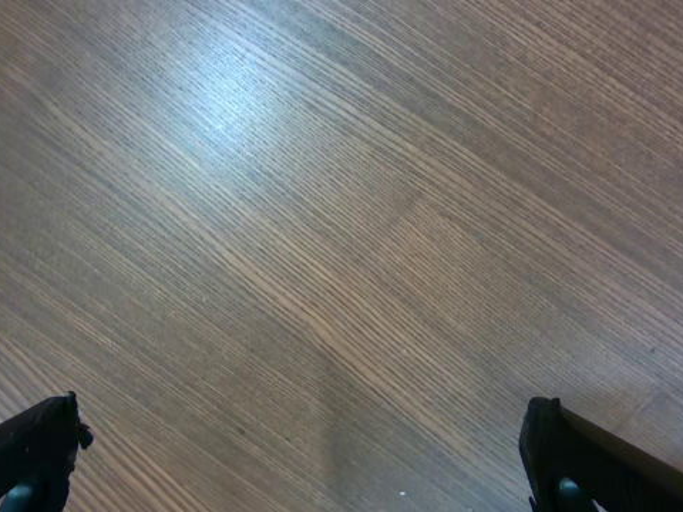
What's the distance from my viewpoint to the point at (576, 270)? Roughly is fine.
26 cm.
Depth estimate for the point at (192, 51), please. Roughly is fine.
25 cm.
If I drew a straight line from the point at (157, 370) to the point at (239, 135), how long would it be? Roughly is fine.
15 cm.
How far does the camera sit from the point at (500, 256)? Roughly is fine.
26 cm.
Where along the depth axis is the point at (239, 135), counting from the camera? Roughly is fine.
25 cm.
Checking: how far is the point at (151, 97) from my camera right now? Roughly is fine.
25 cm.
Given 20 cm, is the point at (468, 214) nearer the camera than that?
No.
